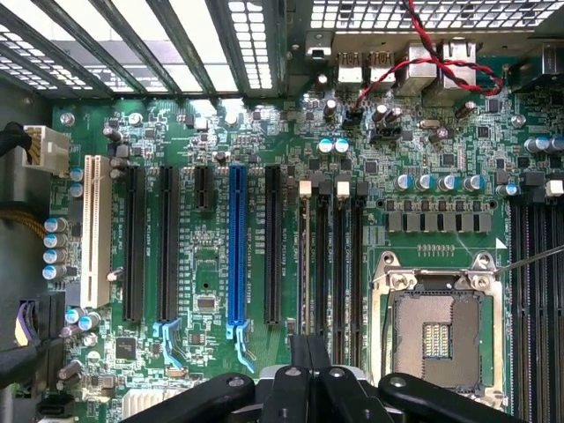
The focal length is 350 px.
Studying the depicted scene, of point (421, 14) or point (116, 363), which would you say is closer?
point (421, 14)

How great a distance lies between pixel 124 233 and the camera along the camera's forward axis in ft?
0.659

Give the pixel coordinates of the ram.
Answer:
(306, 273)

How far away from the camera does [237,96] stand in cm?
20.8

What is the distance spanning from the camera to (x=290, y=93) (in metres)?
0.208

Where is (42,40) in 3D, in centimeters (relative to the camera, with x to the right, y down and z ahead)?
(-10.3, -7.6, 14.8)

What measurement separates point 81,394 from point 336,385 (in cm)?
17.5

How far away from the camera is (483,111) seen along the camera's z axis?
20.6cm

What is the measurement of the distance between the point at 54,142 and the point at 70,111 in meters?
0.028

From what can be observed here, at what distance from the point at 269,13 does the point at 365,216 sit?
12.1 cm

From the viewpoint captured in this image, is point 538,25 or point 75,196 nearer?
point 538,25

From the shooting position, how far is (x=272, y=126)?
0.208 m

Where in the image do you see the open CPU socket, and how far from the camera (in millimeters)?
(438, 330), 200 millimeters

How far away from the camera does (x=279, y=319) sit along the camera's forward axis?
0.200 meters

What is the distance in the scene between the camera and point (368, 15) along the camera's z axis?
160 mm

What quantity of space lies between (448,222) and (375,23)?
4.49 inches

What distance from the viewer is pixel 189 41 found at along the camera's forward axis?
148mm

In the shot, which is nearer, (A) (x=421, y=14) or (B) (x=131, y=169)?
(A) (x=421, y=14)

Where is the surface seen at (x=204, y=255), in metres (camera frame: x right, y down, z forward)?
(-0.046, 0.023, 0.206)
